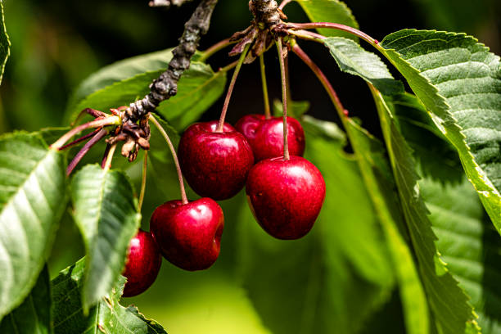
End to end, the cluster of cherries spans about seven centimetres.
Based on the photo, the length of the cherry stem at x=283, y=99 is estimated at four centimetres.
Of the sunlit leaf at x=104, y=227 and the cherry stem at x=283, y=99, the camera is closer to the sunlit leaf.
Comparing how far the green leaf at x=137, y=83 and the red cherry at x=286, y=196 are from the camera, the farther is the green leaf.
